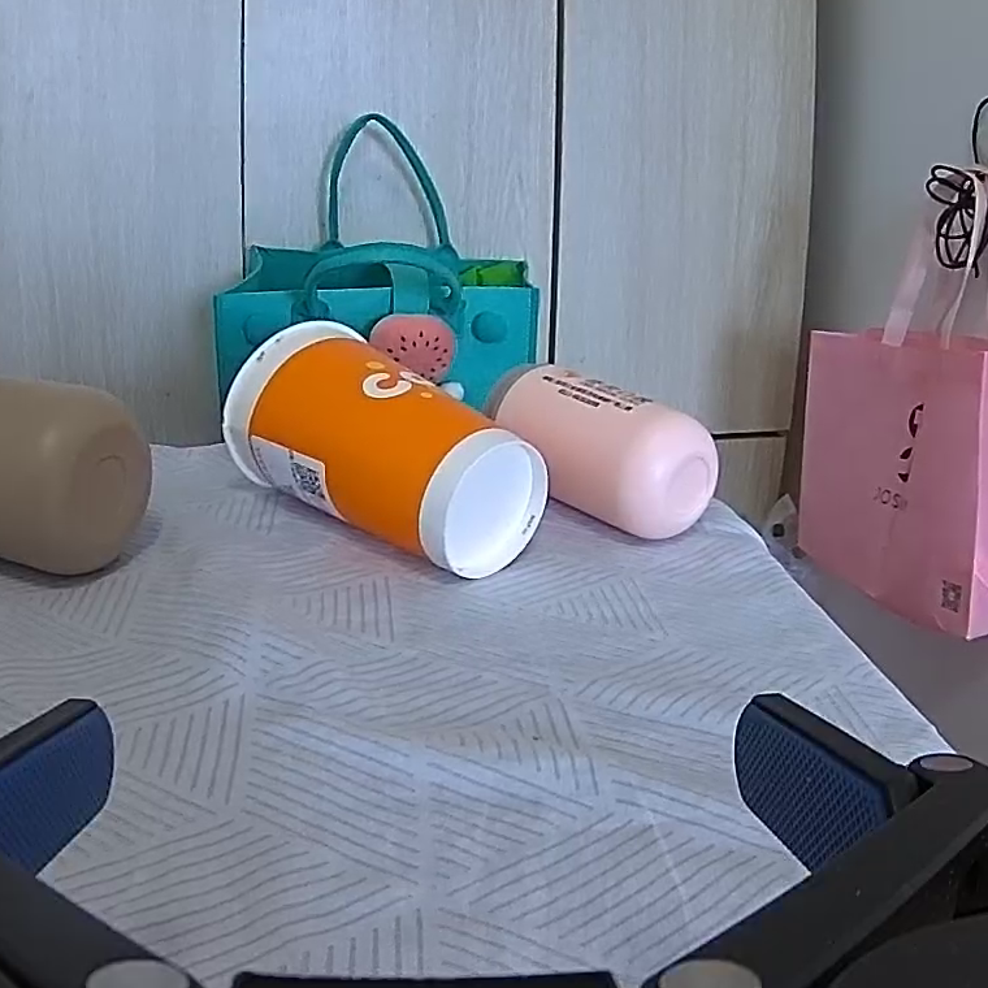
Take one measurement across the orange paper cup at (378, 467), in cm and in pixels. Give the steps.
Physical span ≈ 6.9 cm
Opposite edges: (352, 525), (421, 377)
Apparent span = sqrt((421 - 352)^2 + (525 - 377)^2) = 163 px
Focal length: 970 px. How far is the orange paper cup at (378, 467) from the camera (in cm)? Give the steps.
Depth = focal length * physical span / apparent span = 970 * 6.9 / 163 = 41.1 cm
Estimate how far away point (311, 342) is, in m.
0.44
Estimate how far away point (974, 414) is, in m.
0.74
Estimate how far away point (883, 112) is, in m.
0.99
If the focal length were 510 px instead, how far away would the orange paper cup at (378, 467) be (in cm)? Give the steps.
Depth = focal length * physical span / apparent span = 510 * 6.9 / 163 = 21.6 cm
